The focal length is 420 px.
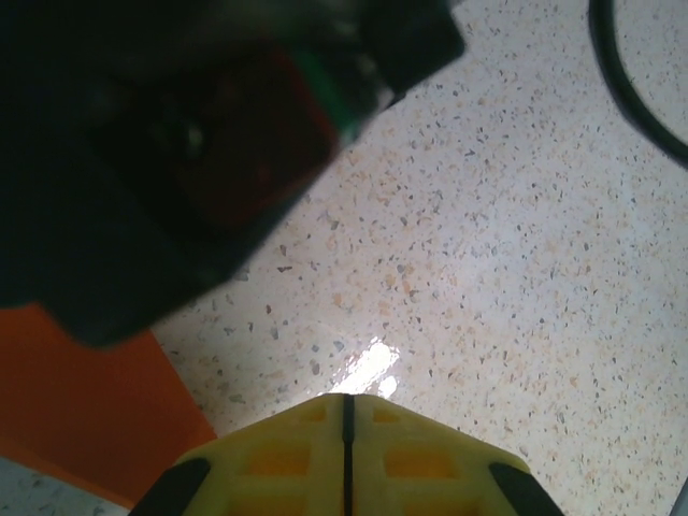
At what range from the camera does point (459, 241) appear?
6.02 inches

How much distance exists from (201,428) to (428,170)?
0.107 metres

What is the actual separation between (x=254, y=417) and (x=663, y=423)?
0.748 ft

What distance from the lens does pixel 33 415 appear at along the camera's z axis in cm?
8.1

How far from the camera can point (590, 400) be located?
18.9 cm

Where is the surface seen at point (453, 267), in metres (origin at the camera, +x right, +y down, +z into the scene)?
(0.039, 0.003, 0.150)

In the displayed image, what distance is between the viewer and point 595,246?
19.6cm

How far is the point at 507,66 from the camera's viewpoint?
0.560 ft

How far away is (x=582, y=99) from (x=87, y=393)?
225mm

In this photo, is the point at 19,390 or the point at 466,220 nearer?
the point at 19,390

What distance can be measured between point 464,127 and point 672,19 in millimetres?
196

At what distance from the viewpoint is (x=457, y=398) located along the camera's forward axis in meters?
0.149

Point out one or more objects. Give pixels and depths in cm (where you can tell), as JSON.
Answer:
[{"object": "black cable", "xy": [618, 80]}, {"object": "paper", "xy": [75, 409], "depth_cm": 8.6}]

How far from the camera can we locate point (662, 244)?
0.752 feet

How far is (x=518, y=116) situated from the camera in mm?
172

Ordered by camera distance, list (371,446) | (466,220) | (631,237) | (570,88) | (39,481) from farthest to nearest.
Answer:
1. (631,237)
2. (570,88)
3. (466,220)
4. (39,481)
5. (371,446)

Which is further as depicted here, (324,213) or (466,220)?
(466,220)

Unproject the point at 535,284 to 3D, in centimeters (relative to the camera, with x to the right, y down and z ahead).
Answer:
(8.0, 1.1, 17.3)
